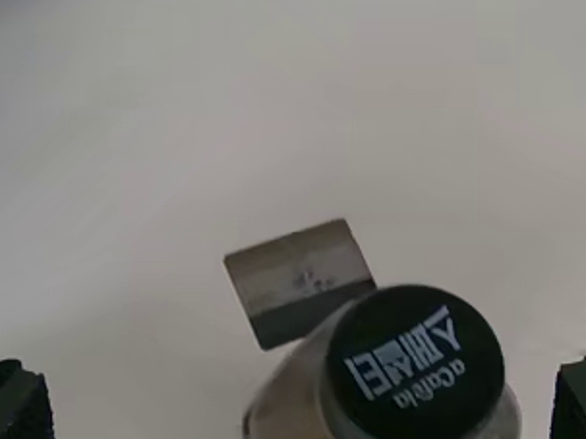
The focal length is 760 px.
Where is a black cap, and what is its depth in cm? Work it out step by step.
Position in the image: (416, 362)
Edge pixels: (354, 307), (474, 428)
Span in pixels = sqrt((474 - 354)^2 + (428 - 307)^2) = 170 px
Physical span: about 3.7 cm
Distance from the camera = focal length * physical span / span in pixels = 760 * 3.7 / 170 = 16.5 cm
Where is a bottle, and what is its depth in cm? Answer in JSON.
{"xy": [381, 432], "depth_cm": 15.3}
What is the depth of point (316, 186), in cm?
37.1
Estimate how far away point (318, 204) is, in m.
0.367
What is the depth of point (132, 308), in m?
0.336
